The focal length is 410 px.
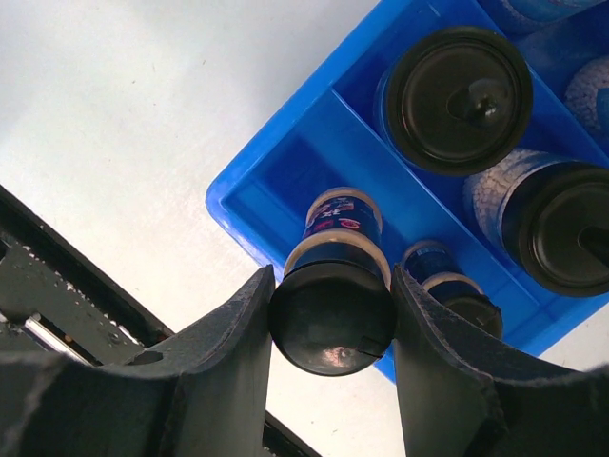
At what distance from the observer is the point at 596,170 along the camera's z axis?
0.168 m

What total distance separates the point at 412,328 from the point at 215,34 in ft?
0.825

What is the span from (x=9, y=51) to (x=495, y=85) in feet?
1.061

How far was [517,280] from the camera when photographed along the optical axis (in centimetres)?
25.7

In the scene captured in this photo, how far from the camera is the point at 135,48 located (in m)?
0.288

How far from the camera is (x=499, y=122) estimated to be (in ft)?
0.543

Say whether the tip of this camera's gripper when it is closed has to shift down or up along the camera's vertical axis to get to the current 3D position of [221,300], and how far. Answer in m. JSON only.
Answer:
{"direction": "down", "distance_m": 0.040}

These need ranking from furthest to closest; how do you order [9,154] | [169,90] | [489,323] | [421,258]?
1. [9,154]
2. [169,90]
3. [421,258]
4. [489,323]

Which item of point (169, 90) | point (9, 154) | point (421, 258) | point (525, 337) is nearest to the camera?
point (525, 337)

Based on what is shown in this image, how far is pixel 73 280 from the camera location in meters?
0.343

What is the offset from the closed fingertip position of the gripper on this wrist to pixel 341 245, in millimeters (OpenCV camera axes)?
(2, -11, -9)

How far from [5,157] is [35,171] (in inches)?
0.92

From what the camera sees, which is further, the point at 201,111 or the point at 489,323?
the point at 201,111

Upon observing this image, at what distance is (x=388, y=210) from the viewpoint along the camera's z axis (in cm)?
29.3

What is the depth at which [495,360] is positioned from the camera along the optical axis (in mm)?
66

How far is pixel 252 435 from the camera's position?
0.097 m

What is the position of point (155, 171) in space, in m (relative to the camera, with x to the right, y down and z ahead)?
(-0.108, -0.042, 0.310)

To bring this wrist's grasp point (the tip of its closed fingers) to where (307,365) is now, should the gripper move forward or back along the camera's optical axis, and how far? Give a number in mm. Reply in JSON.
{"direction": "back", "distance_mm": 21}

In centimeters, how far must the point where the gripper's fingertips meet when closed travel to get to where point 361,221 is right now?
3.1

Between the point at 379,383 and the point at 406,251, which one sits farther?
the point at 379,383

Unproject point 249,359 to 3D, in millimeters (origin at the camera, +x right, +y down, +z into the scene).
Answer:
(-12, 29, 93)

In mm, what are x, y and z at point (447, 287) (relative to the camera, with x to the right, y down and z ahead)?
(76, 31, 212)

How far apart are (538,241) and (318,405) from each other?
0.799 feet

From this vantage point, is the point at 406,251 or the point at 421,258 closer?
the point at 421,258

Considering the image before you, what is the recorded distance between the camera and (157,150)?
0.306m

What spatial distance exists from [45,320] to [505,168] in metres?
0.371

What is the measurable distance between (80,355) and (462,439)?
0.372 meters
